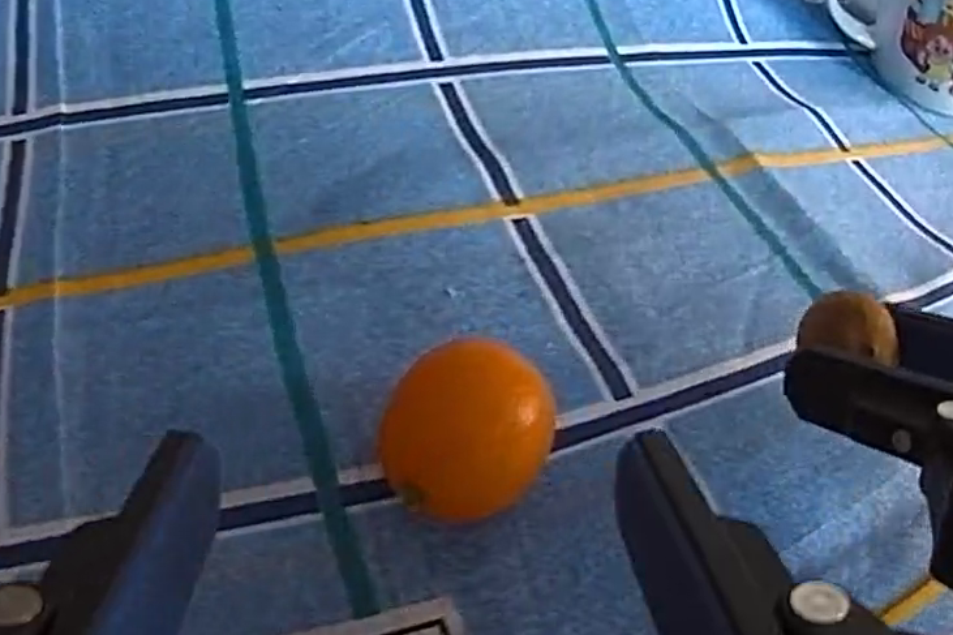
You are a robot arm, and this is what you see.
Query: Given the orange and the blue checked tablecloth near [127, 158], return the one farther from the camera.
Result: Between the orange and the blue checked tablecloth, the one lying at greater depth is the blue checked tablecloth.
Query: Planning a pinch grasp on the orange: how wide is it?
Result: A gripper closing on the orange needs an opening of about 1.4 inches.
